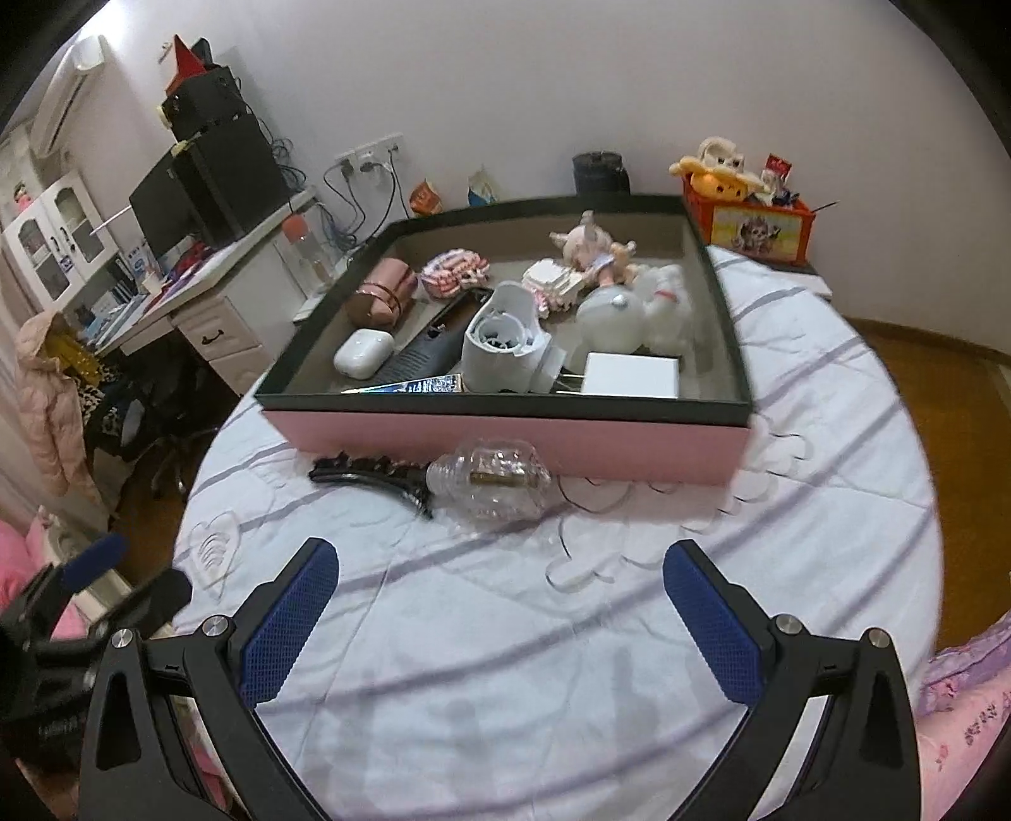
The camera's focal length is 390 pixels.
> Straight-line distance, the pink box at pixel (506,431) to the black hair clip at pixel (370,474)?
0.09m.
> I need to know which is nearer the camera, the pink box or the white earbud case.
The pink box.
> Which is further off, the orange toy crate or the white charger?
The orange toy crate.
